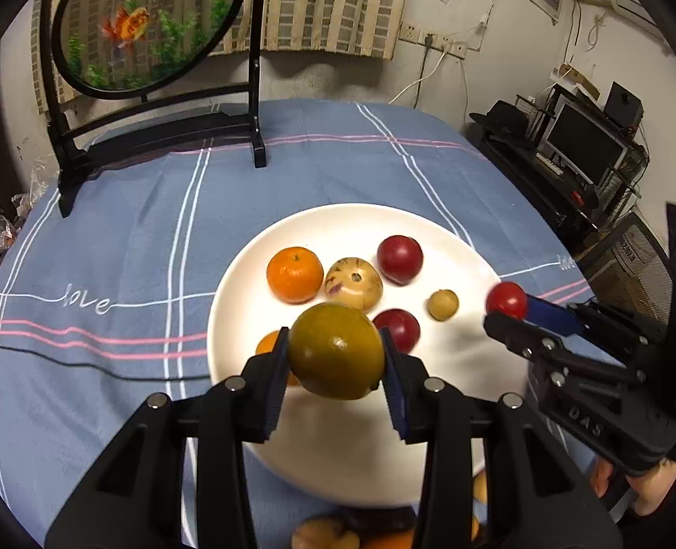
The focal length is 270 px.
Estimate depth: pixel (206,176). I need it in centimetres. Digits only.
Answer:
31.6
Estimate depth: pixel (246,78). I need it in centimetres. Digits only.
Answer:
74.8
Estimate depth: pixel (523,375). I need it in centimetres. Digits only.
Answer:
17.0
